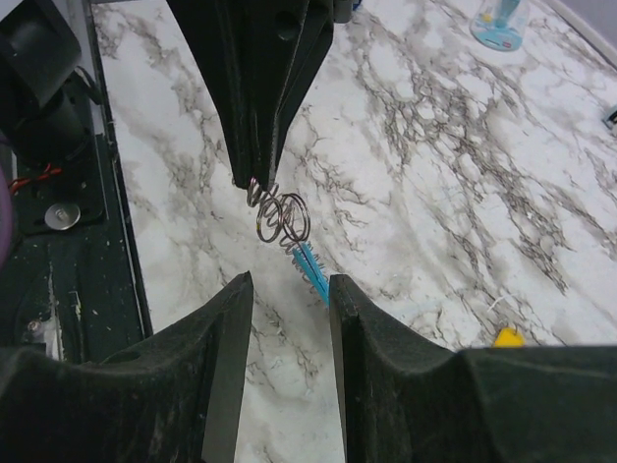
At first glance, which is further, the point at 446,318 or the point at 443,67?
the point at 443,67

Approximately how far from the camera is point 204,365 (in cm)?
7.3

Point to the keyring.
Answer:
(282, 219)

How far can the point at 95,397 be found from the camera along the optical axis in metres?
0.041

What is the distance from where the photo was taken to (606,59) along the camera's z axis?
0.592 m

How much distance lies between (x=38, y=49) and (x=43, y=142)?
0.312ft

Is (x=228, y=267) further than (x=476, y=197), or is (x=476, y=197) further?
(x=476, y=197)

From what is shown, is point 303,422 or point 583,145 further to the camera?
point 583,145

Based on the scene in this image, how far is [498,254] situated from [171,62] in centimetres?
43.7

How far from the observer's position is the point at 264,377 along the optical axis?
309mm

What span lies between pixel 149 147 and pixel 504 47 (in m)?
0.519

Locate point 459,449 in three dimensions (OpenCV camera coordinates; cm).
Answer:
(1.4, 2.0, 3.5)

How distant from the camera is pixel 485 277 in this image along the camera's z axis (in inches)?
14.83

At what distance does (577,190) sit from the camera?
44.8 cm

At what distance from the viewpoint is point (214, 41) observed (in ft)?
0.410

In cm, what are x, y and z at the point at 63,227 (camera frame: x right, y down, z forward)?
(-22.1, -0.4, 34.5)

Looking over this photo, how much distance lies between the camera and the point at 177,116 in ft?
1.416

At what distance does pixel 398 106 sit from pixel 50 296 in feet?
1.377
